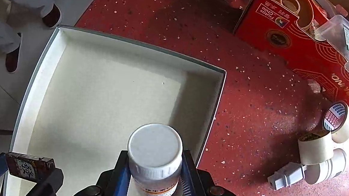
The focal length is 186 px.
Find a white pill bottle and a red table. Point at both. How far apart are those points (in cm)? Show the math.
White pill bottle: at (155, 160), depth ≈ 9.2 cm
Red table: at (244, 142), depth ≈ 19.5 cm
Gap in the image plane ≈ 10.4 cm
Depth gap = 19.5 - 9.2 = 10.3 cm
Total distance = √(gap in the image plane² + depth gap²) = √(10.4² + 10.3²) = 14.6 cm
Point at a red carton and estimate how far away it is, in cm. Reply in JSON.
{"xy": [304, 52], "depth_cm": 15.4}
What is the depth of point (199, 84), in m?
0.201
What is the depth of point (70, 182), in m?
0.198
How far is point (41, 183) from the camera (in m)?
0.106
